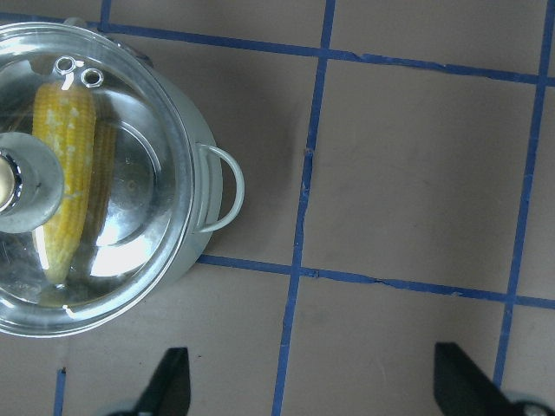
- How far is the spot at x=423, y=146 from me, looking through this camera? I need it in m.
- about 0.435 meters
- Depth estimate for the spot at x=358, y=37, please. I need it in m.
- about 0.433 meters
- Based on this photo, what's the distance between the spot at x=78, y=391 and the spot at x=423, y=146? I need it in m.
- about 0.471 meters
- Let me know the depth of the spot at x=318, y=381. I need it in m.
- about 0.448 meters
